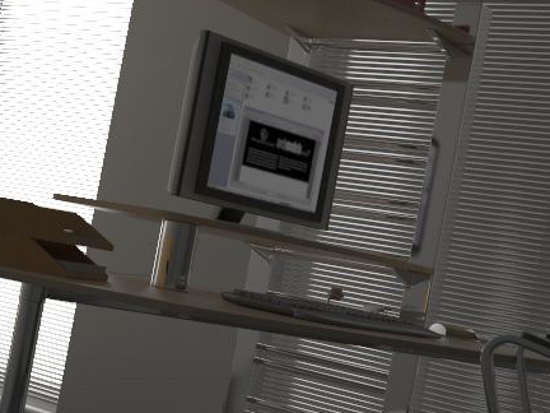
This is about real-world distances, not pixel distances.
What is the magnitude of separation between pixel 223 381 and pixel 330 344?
0.43 metres

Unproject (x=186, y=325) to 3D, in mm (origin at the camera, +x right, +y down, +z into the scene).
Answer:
(-336, 451, 4260)

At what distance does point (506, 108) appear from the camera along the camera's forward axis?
3.82m

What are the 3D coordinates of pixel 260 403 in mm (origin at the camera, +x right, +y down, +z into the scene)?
(-41, 539, 3094)

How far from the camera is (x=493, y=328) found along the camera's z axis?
12.2 ft

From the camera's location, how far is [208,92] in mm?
2530

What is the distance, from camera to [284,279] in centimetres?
416

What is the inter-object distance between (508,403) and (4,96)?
104 inches

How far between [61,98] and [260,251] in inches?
87.9

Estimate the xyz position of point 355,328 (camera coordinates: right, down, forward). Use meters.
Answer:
(0.15, 0.23, 2.11)

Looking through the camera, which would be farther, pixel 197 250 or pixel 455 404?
pixel 197 250

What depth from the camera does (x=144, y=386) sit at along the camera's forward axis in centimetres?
432

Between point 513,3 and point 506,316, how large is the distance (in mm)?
1040

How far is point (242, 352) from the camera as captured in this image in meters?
3.11

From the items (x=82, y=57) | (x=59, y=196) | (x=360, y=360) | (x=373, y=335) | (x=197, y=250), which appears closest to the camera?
(x=373, y=335)

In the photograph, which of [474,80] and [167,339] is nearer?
[474,80]

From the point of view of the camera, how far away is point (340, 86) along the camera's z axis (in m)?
2.83

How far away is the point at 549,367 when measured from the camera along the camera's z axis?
2601mm

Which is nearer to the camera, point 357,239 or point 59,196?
point 59,196

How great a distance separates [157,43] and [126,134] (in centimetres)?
38

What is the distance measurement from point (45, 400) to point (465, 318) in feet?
6.08

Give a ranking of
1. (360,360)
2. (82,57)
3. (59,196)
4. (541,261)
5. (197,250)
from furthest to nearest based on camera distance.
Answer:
(82,57), (197,250), (360,360), (541,261), (59,196)

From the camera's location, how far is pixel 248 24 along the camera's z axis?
431 cm
